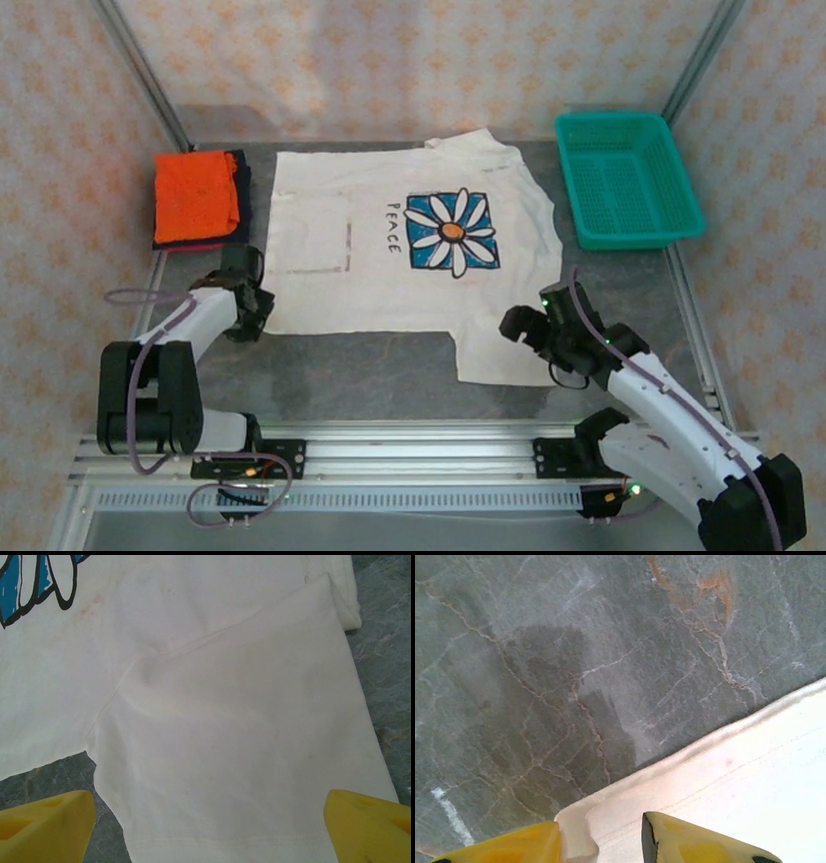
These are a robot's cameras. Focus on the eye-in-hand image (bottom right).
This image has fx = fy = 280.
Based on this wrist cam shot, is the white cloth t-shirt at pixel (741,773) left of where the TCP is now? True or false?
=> false
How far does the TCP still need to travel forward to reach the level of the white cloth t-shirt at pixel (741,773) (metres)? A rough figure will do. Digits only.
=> 0.03
